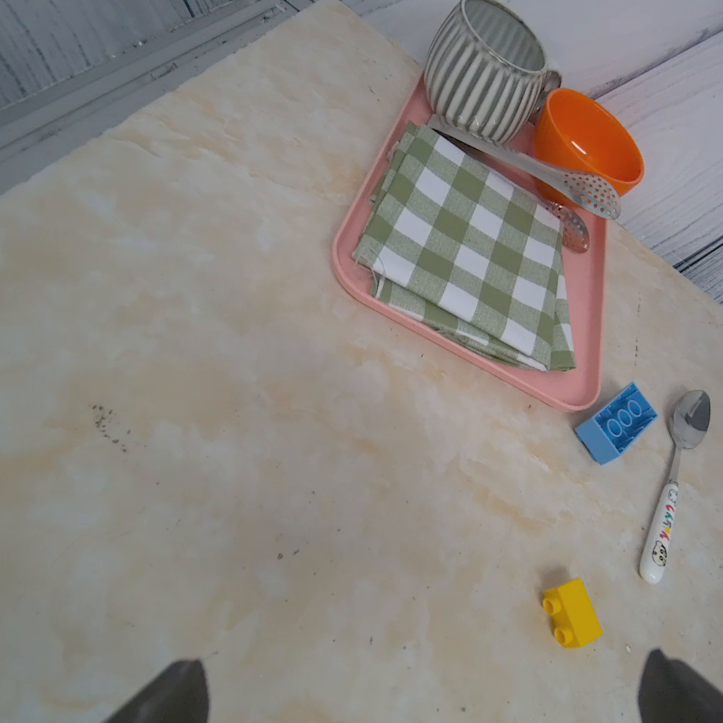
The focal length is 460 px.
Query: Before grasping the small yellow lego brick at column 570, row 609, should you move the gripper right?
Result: yes
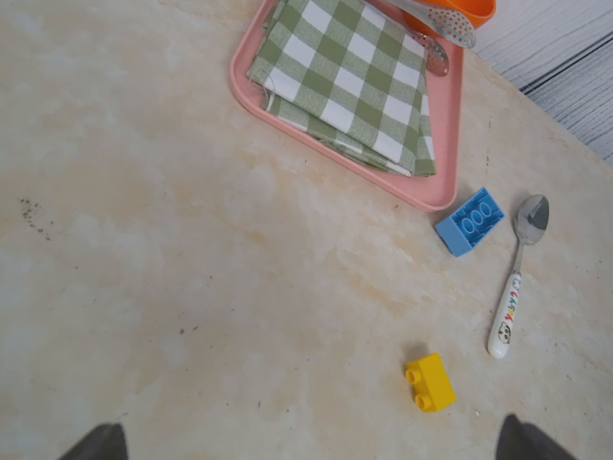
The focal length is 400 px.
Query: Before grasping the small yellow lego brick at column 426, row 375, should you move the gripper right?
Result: yes
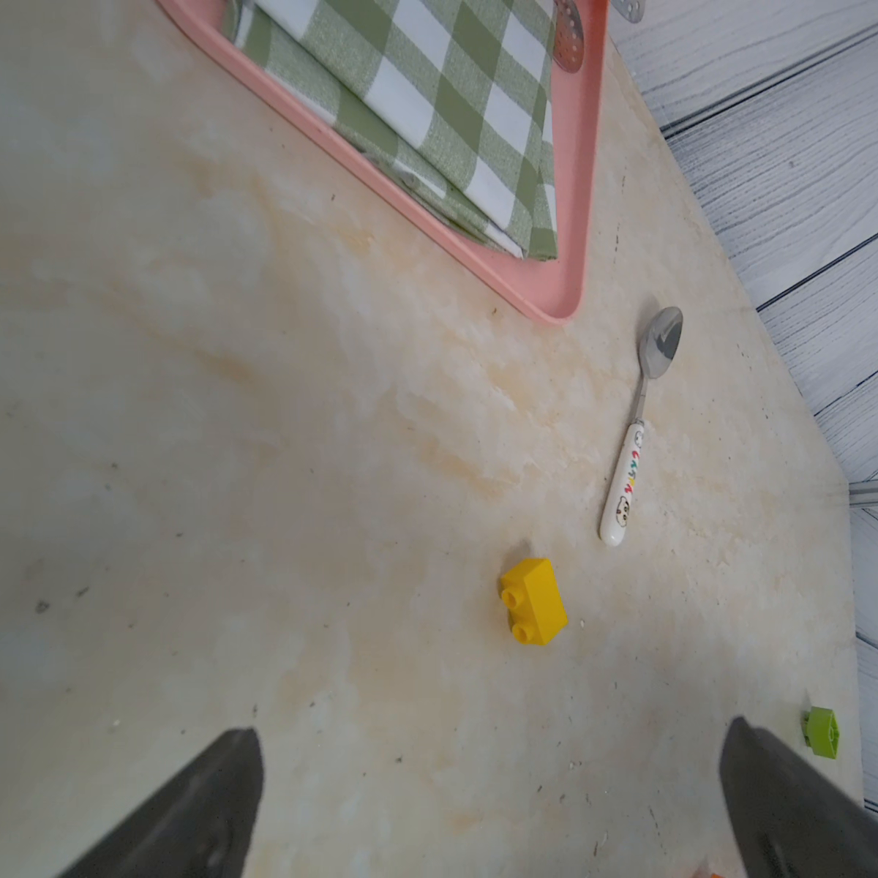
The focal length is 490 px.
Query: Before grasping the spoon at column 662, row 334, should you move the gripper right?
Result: yes
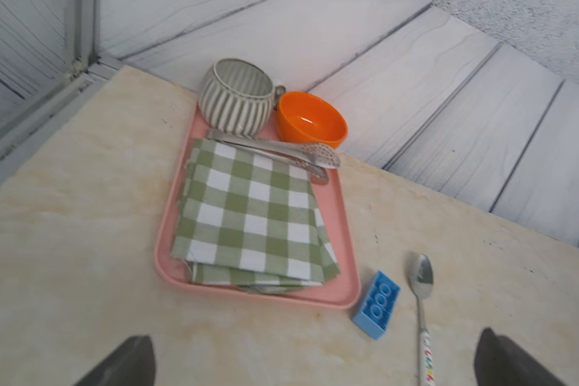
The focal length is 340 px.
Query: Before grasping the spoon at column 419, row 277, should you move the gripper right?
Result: yes
